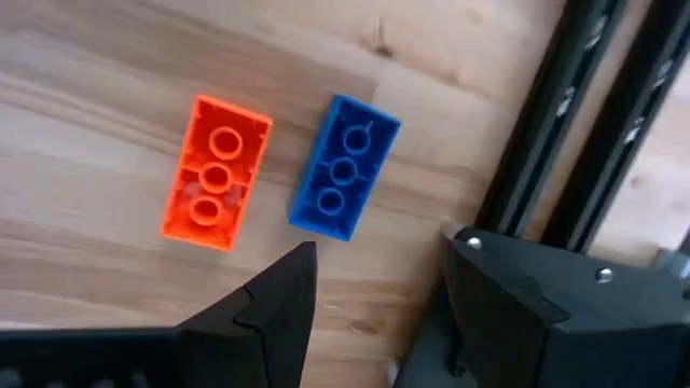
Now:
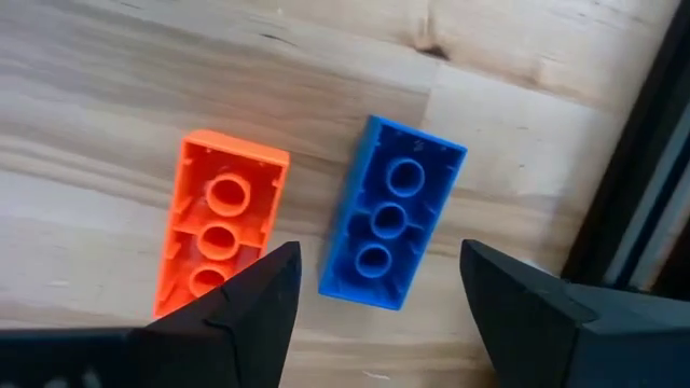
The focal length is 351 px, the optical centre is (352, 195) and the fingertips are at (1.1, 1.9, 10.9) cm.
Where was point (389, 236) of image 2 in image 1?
[342, 183]
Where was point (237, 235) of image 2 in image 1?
[230, 175]
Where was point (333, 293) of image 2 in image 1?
[300, 224]
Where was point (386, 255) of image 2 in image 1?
[340, 198]
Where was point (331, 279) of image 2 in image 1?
[298, 213]
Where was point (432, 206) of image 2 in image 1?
[375, 162]
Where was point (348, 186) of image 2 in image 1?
[314, 146]
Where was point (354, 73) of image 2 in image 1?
[322, 62]
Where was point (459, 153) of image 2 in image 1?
[396, 125]
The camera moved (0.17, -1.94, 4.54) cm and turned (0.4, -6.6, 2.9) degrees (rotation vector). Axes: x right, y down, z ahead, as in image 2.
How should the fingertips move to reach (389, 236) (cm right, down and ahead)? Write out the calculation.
Same point in image 1: (342, 183)
Lens distortion: small
With the camera's turn undone = (342, 183) rotated by (-0.4, 6.6, -2.9) degrees = (382, 185)
Shift in y = 185 − 236 = -51 px
Pixels from centre = 185 − 195 = -10 px
Depth = (focal length × move down − pixels from centre × move ahead) / shift = (351 × (-1.94) − (-10) × 4.54) / (-51) = (-680.94 − (-45.4)) / (-51) = -635.54 / (-51) = 12.5 cm
Right of the camera = (x − centre x) × depth / focal length = (389 − 352) × 12.5 / 351 = 1.3 cm
Down from the camera = (y − centre y) × depth / focal length = (236 − 195) × 12.5 / 351 = 1.5 cm
Offset = (right, down, depth) − fingertips = (1.3, 1.5, 12.5) − (1.1, 1.9, 10.9) = (0.2, -0.4, 1.6) cm
Between the fingers? no
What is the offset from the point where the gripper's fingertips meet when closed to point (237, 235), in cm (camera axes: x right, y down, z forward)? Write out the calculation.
Same point in image 1: (230, 175)
Lens distortion: small
With the camera's turn undone = (230, 175) rotated by (-0.4, 6.6, -2.9) degrees = (273, 183)
Shift in y = 183 − 235 = -52 px
Pixels from centre = 183 − 195 = -12 px
Depth = (focal length × move down − pixels from centre × move ahead) / shift = (351 × (-1.94) − (-12) × 4.54) / (-52) = (-680.94 − (-54.48)) / (-52) = -626.46 / (-52) = 12.0 cm
Right of the camera = (x − centre x) × depth / focal length = (237 − 352) × 12.0 / 351 = -3.9 cm
Down from the camera = (y − centre y) × depth / focal length = (235 − 195) × 12.0 / 351 = 1.4 cm
Offset = (right, down, depth) − fingertips = (-3.9, 1.4, 12.0) − (1.1, 1.9, 10.9) = (-5.0, -0.5, 1.1) cm
Between the fingers? maybe
